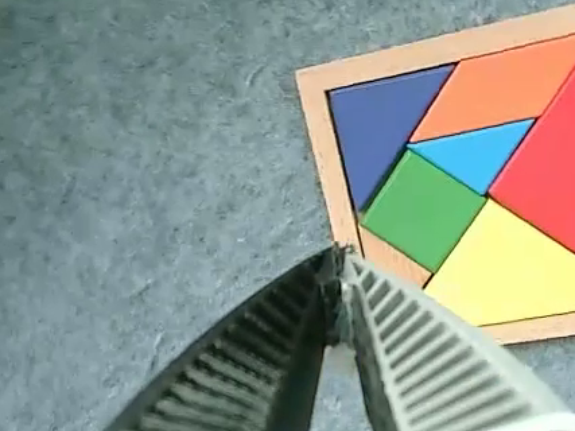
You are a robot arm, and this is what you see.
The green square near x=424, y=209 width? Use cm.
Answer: roughly 3.5 cm
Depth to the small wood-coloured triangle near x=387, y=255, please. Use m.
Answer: About 0.237 m.
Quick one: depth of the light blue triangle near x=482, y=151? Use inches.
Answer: 8.8 in or so.
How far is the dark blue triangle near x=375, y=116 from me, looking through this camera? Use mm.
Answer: Around 227 mm.
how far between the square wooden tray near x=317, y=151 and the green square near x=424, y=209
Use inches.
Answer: Close to 1.8 in.
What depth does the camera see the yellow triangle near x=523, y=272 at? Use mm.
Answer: The depth is 231 mm.
